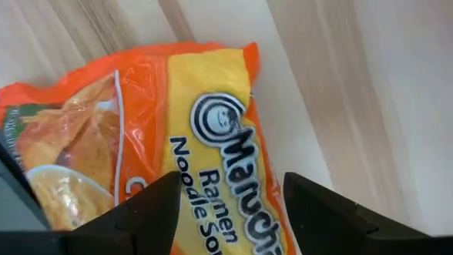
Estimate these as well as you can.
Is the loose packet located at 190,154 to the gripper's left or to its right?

Confirmed: left.

